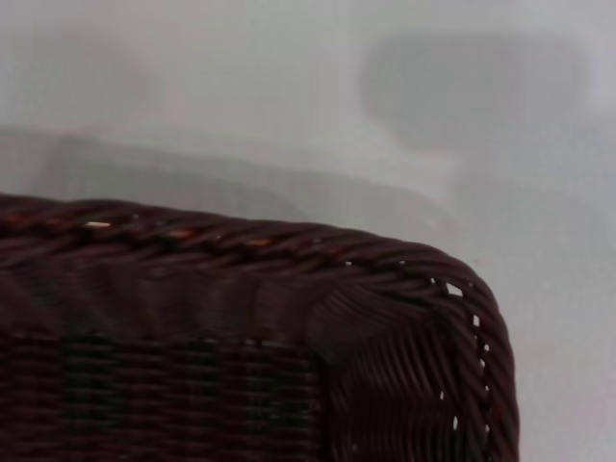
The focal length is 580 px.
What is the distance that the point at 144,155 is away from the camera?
25.1 cm

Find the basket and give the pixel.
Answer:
(241, 367)

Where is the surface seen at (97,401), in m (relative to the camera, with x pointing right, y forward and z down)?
(-0.085, 0.230, 0.066)

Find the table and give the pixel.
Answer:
(288, 96)

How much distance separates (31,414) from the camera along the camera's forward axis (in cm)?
22.8

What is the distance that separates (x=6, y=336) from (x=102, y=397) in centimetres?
4.3

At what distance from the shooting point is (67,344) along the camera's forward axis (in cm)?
23.0

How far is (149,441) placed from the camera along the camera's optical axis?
23.1 centimetres

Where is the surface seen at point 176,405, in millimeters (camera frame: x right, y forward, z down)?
(-54, 232, 69)

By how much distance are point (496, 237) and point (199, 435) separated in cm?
15.0

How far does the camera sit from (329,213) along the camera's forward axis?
0.833ft

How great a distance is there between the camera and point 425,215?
0.845ft

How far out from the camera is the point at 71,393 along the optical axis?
0.229 meters

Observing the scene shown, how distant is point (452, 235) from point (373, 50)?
0.302 feet

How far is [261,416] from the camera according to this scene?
235 mm

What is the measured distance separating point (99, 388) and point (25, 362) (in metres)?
0.030
